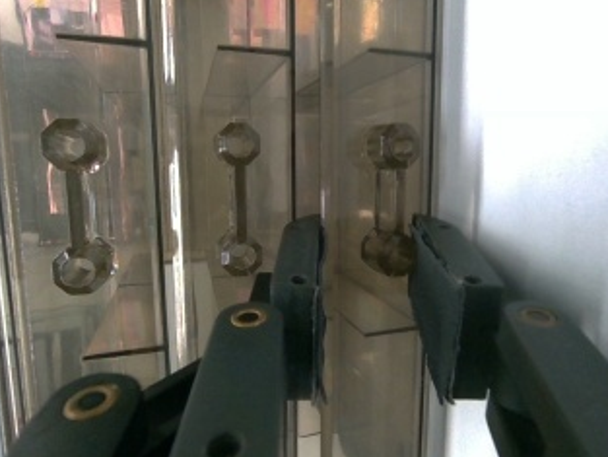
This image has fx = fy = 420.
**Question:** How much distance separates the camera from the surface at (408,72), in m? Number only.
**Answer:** 0.09

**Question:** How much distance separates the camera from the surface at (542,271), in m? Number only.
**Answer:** 0.08

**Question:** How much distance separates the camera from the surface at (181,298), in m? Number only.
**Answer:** 0.10

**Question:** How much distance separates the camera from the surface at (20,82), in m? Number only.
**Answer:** 0.08

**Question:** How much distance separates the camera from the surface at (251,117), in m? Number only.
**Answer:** 0.09

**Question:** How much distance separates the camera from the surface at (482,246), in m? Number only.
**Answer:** 0.10

